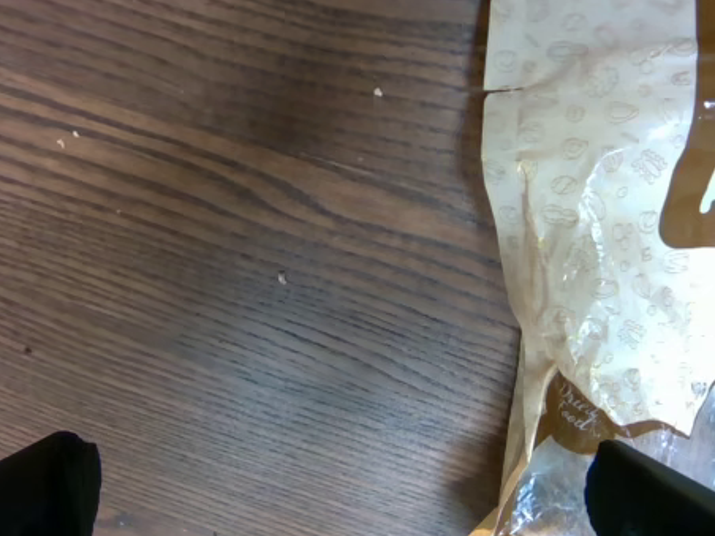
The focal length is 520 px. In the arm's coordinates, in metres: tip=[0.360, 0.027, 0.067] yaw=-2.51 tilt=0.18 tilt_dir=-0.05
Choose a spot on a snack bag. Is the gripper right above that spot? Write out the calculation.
Snack bag: at (663, 109)
Spot straight below the gripper: (365, 311)
Error right in the picture ~ 0.065 m
Error up in the picture ~ 0.063 m
Picture right, in the arm's axes = (cos(yaw), sin(yaw)) = (cos(-2.51), sin(-2.51)) = (-0.807, -0.590)
Picture up, in the arm's axes = (-sin(yaw), cos(yaw)) = (0.590, -0.807)
Move = error right * picture right + error up * picture up = 0.065 * (-0.807, -0.590) + 0.063 * (0.590, -0.807) = (-0.015, -0.089) m
Target = tip + move = (0.360, 0.027) + (-0.015, -0.089) = (0.345, -0.062) m
Length of the move = sqrt((-0.015)**2 + (-0.089)**2) = 0.090 m
Lined up (within 0.02 m)? 0.090 >= 0.02, so no
